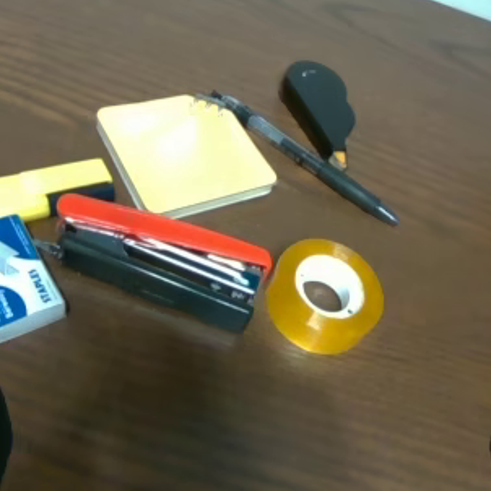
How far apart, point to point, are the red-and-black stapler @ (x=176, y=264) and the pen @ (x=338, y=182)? About 12.8 cm
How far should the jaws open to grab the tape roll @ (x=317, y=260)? About 5.4 cm
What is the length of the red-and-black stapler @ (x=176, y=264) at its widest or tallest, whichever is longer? About 9.6 cm
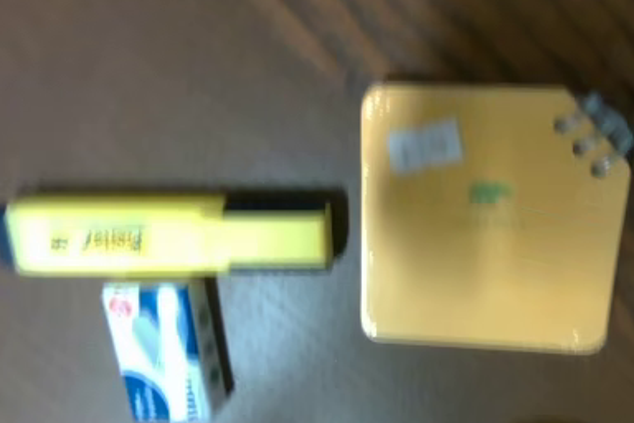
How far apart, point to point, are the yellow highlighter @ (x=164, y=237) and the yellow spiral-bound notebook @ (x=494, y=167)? About 10.7 cm
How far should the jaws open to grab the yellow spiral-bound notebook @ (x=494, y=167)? About 7.9 cm
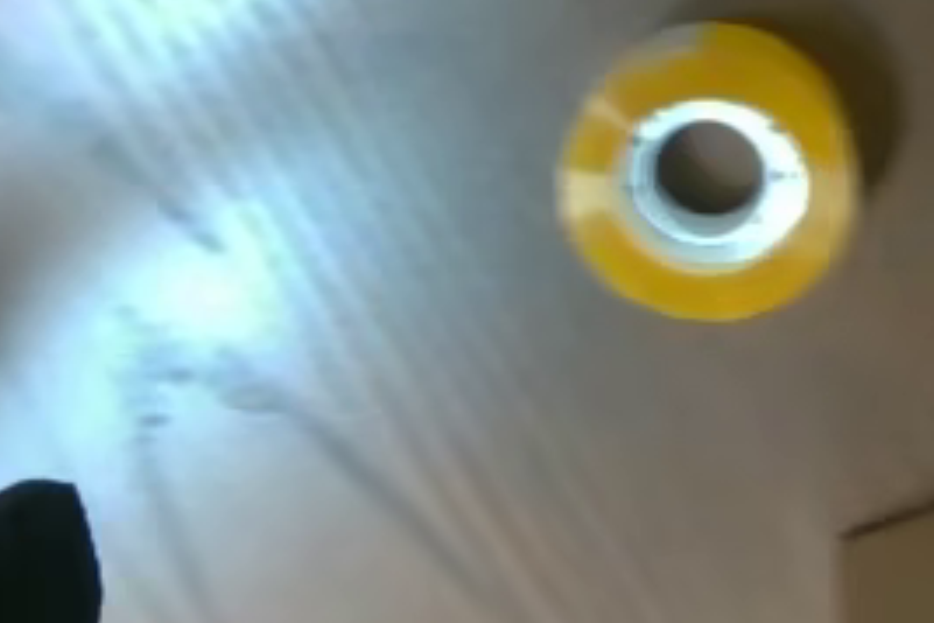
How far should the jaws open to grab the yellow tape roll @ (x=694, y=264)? About 5.5 cm
